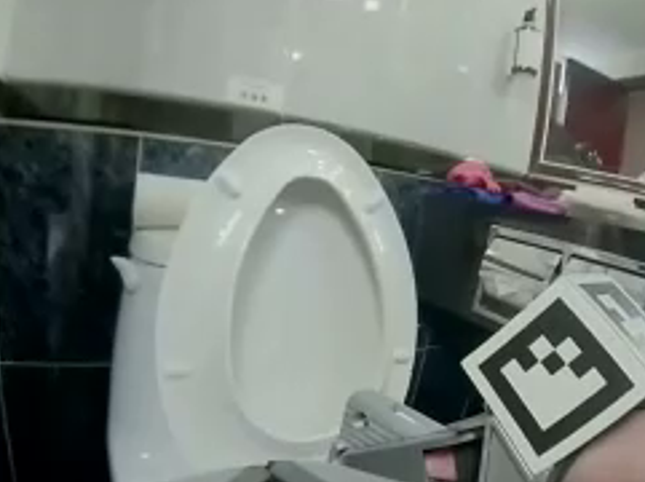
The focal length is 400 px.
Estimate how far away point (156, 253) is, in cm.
54.1
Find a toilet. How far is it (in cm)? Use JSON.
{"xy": [266, 279], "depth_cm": 50.4}
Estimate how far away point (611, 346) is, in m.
0.132
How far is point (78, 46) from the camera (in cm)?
54.5
